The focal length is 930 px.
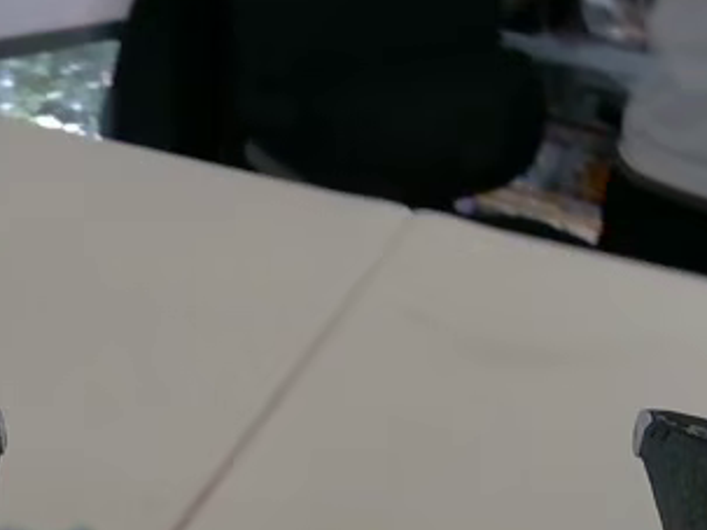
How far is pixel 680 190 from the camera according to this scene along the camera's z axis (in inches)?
36.55

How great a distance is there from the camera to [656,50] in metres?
0.961

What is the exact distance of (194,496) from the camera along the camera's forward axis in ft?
1.099

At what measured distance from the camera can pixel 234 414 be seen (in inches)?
15.27

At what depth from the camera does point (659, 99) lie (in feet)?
3.117

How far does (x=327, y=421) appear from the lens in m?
0.394

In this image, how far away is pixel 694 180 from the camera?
92.8 centimetres

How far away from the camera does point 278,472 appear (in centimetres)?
35.6

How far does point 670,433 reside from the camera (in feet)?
0.335
